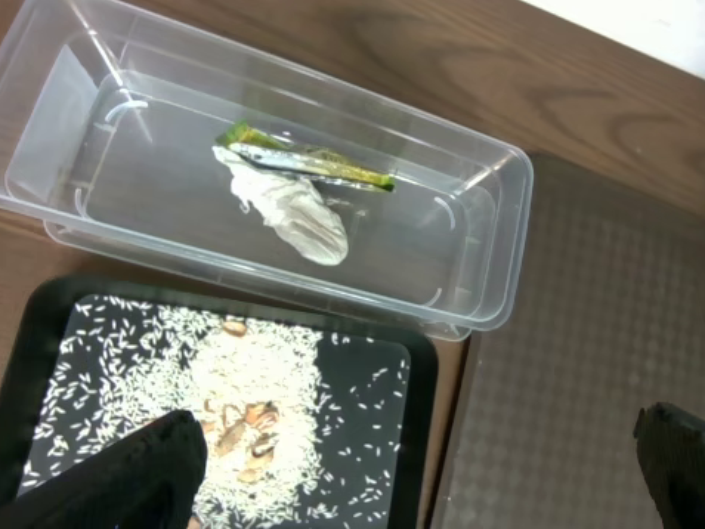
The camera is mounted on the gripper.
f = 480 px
Operator: Along the direction of approach, how far does the black tray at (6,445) lie ahead of the tips? (Unit: inches)
Robot: 5.8 inches
Operator: Tell me the sideways distance I'd have to cover to line up with the black tray. (Unit: inches)
Robot: left by 10.1 inches
